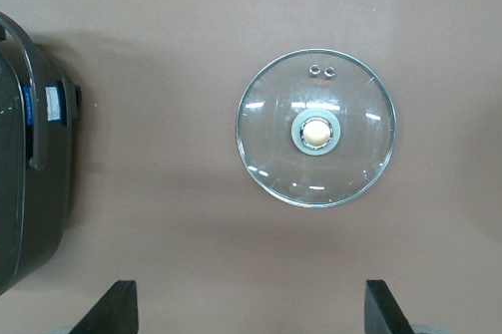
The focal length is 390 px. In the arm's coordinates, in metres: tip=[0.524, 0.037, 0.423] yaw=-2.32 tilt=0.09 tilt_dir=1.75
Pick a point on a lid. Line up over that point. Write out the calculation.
Lid: at (316, 121)
Spot straight below the gripper: (285, 138)
Gap right in the image ≈ 0.045 m
Gap up in the image ≈ 0.031 m
Image right, in the arm's axes = (cos(yaw), sin(yaw)) = (cos(-2.32), sin(-2.32)) = (-0.681, -0.732)
Image up, in the arm's axes = (-sin(yaw), cos(yaw)) = (0.732, -0.681)
Move = gap right * image right + gap up * image up = 0.045 * (-0.681, -0.732) + 0.031 * (0.732, -0.681) = (-0.008, -0.054) m
Target = tip + move = (0.524, 0.037) + (-0.008, -0.054) = (0.516, -0.017) m
Length of the move = sqrt((-0.008)^2 + (-0.054)^2) = 0.055 m
Already lined up (within 0.02 m)? 0.055 >= 0.02, so no
